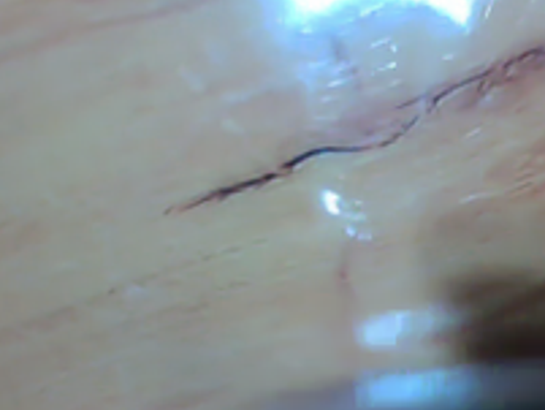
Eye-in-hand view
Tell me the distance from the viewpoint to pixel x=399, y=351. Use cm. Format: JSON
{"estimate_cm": 38.4}

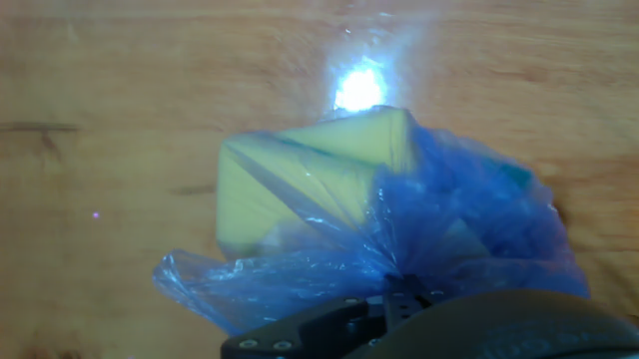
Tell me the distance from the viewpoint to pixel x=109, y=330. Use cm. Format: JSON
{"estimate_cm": 43.8}

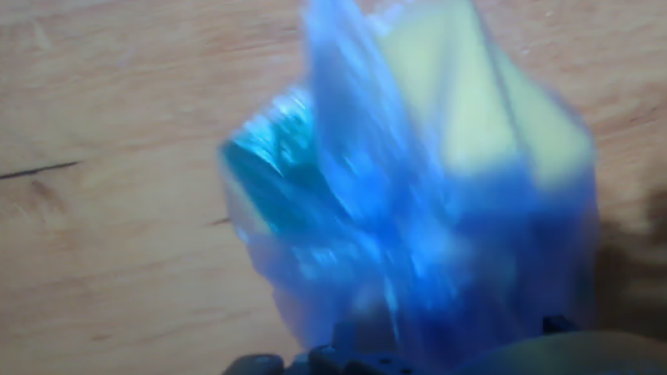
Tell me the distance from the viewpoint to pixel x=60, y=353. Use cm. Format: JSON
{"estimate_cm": 42.1}

